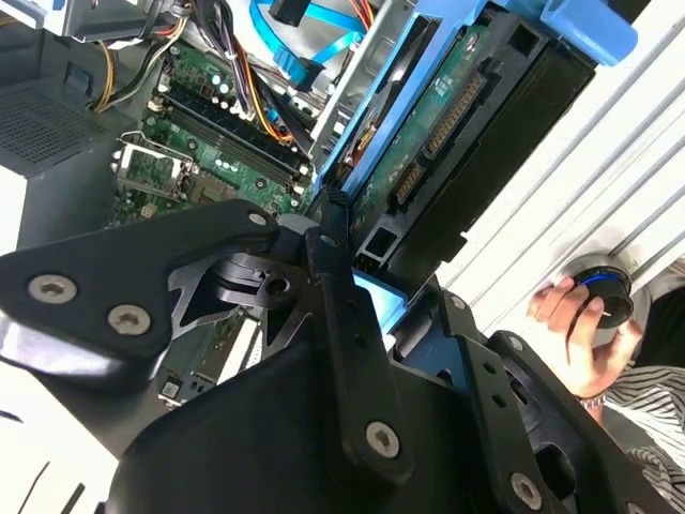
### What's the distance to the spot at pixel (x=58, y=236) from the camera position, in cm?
37.9 centimeters

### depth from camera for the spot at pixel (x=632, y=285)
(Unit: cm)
46.2 centimeters

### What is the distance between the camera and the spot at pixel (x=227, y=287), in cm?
10.9 centimeters

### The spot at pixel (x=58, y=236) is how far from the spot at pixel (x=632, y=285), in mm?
583 millimeters

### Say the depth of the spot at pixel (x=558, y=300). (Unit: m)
0.443 meters

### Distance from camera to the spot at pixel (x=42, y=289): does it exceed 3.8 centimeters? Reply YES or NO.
YES

